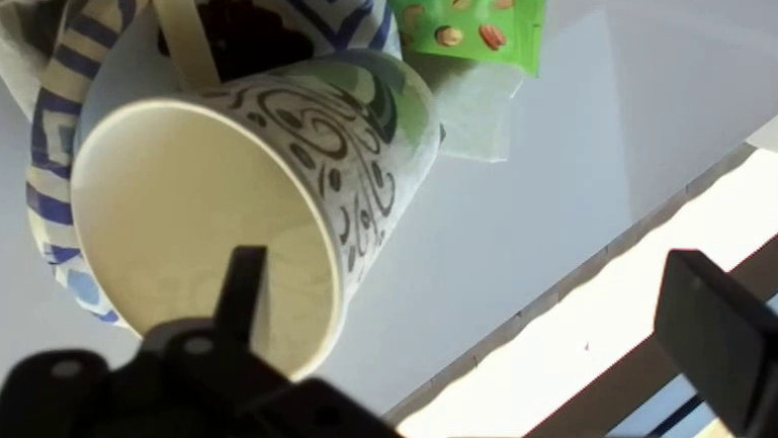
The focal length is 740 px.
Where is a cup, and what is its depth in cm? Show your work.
Pixel: (251, 141)
Edges: (114, 111), (376, 255)
Span in pixels = √((376 − 114)² + (255 − 111)²) = 299 px
Physical span ≈ 7.7 cm
Depth = focal length × physical span / span in pixels = 740 × 7.7 / 299 = 19.1 cm
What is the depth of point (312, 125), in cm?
19.2
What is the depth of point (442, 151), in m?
0.311
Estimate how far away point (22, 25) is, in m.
0.226
